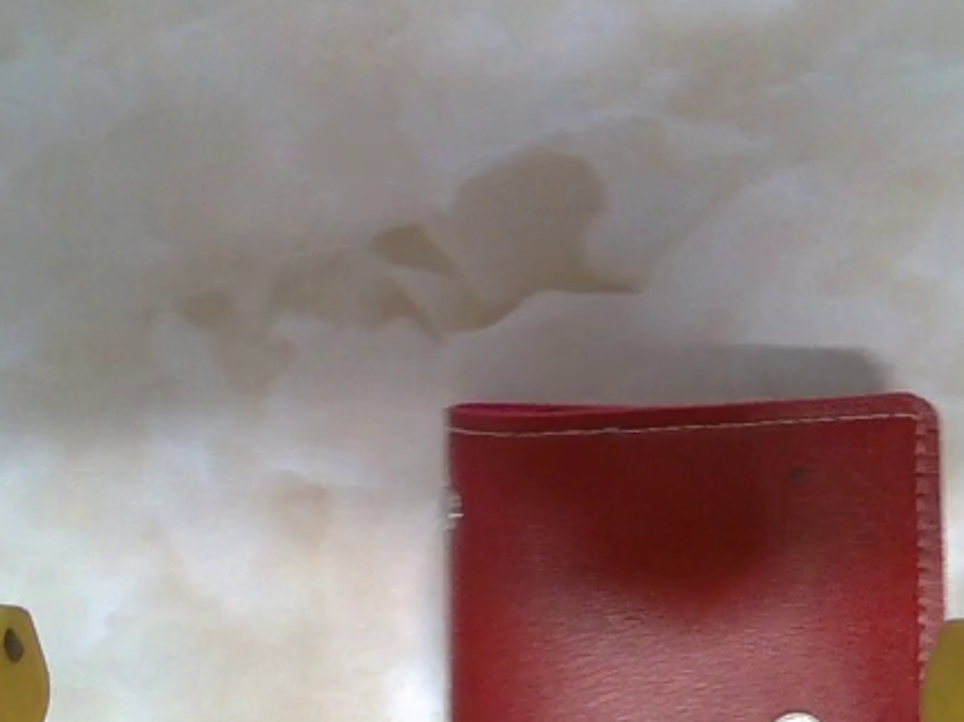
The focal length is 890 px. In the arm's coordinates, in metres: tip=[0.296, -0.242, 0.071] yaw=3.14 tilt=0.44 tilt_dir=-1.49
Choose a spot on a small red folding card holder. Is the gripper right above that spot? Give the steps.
Small red folding card holder: pixel (680, 580)
Spot straight below the gripper: (495, 548)
Error right in the picture ≈ 0.028 m
Error up in the picture ≈ -0.004 m
Picture right, in the arm's axes = (cos(yaw), sin(yaw)) = (cos(3.14), sin(3.14)) = (-1.000, 0.002)
Picture up, in the arm's axes = (-sin(yaw), cos(yaw)) = (-0.002, -1.000)
Move = error right × picture right + error up × picture up = 0.028 × (-1.000, 0.002) + (-0.004) × (-0.002, -1.000) = (-0.028, 0.004) m
Target = tip + move = (0.296, -0.242) + (-0.028, 0.004) = (0.268, -0.238) m
Distance to move = √((-0.028)² + 0.004²) = 0.028 m
Lined up (within 0.02 m)? 0.028 ≥ 0.02, so no
